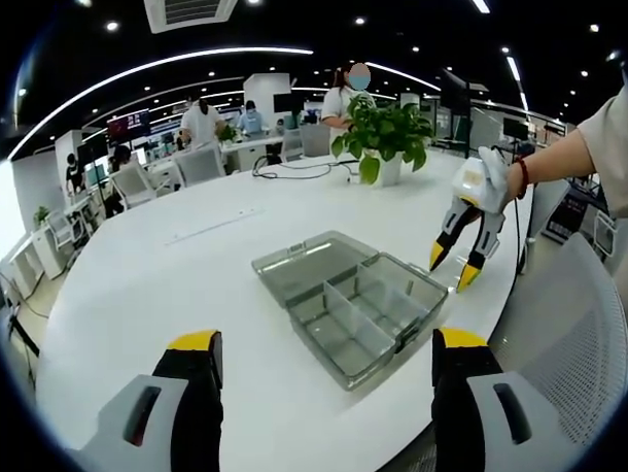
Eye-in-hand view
Q1. Nearer to camera: point (445, 98), or point (326, 187)?
[A] point (445, 98)
[B] point (326, 187)
A1. [B]

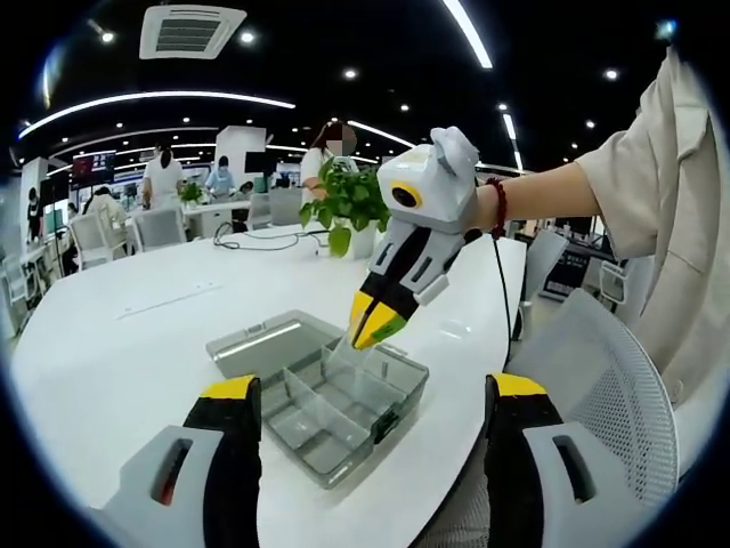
Q2. Nearer to camera: the box located at (307, 399), or point (351, 175)?
[A] the box located at (307, 399)
[B] point (351, 175)
A2. [A]

